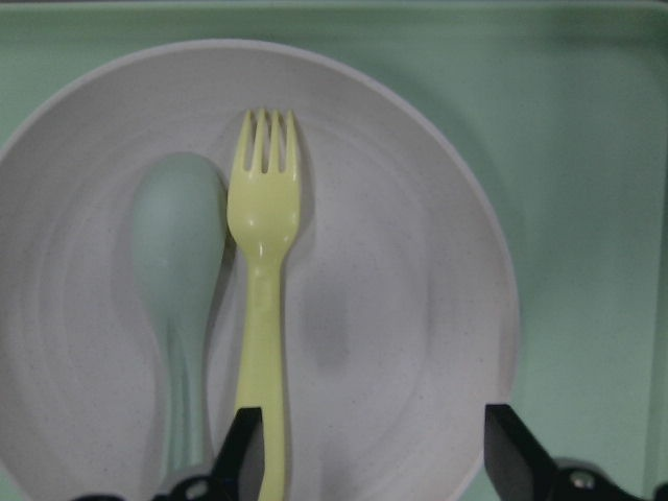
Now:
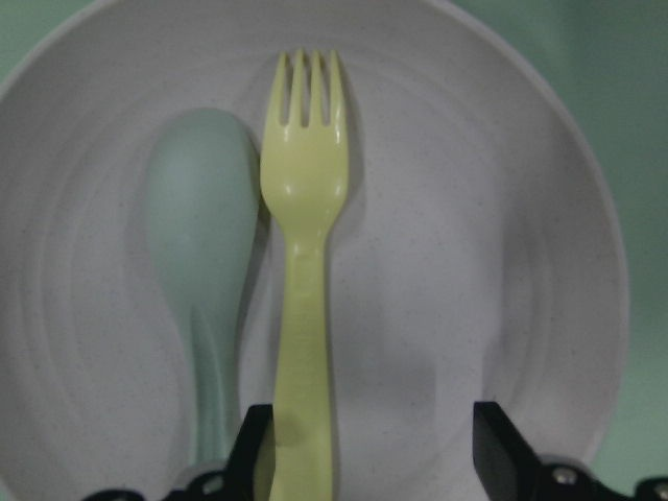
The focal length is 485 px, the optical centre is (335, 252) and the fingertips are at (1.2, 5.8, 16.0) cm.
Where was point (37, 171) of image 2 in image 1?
[38, 202]
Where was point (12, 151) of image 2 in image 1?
[18, 186]
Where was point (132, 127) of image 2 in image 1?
[120, 166]
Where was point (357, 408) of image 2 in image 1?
[307, 404]
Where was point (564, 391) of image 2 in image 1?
[474, 392]
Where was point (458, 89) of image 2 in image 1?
[390, 146]
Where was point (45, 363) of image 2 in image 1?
[39, 364]
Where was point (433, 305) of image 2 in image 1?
[371, 319]
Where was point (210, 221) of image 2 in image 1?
[184, 248]
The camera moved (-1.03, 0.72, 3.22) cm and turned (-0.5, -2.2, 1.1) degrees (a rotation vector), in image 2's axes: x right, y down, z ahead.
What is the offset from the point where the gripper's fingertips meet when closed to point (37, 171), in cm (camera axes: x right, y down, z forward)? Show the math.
Same point in image 1: (38, 202)
Lens distortion: small
Corrected for the turn = (38, 202) rotated by (0.5, 2.2, -1.1) degrees = (62, 204)
Disparity in y = 204 - 171 = 33 px
Pixels from centre = 204 - 252 = -48 px
Depth = (focal length × move down - pixels from centre × move ahead) / disparity = (485 × 0.72 - (-48) × 3.22) / 33 = (349.2 - (-154.56)) / 33 = 503.76 / 33 = 15.3 cm
Right of the camera = (x - centre x) × depth / focal length = (37 - 335) × 15.3 / 485 = -9.4 cm
Down from the camera = (y - centre y) × depth / focal length = (171 - 252) × 15.3 / 485 = -2.6 cm
From the fingertips = (right, down, depth) - fingertips = (-9.4, -2.6, 15.3) - (1.2, 5.8, 16.0) = (-10.6, -8.4, -0.7) cm
Would closing now pinch that exact spot? no
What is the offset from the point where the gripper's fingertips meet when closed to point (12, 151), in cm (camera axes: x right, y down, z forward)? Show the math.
Same point in image 1: (18, 186)
Lens distortion: small
Corrected for the turn = (18, 186) rotated by (0.5, 2.2, -1.1) degrees = (42, 189)
Disparity in y = 189 - 151 = 38 px
Pixels from centre = 189 - 252 = -63 px
Depth = (focal length × move down - pixels from centre × move ahead) / disparity = (485 × 0.72 - (-63) × 3.22) / 38 = (349.2 - (-202.86)) / 38 = 552.06 / 38 = 14.5 cm
Right of the camera = (x - centre x) × depth / focal length = (12 - 335) × 14.5 / 485 = -9.7 cm
Down from the camera = (y - centre y) × depth / focal length = (151 - 252) × 14.5 / 485 = -3.0 cm
From the fingertips = (right, down, depth) - fingertips = (-9.7, -3.0, 14.5) - (1.2, 5.8, 16.0) = (-10.9, -8.8, -1.5) cm
Would closing now pinch that exact spot? no
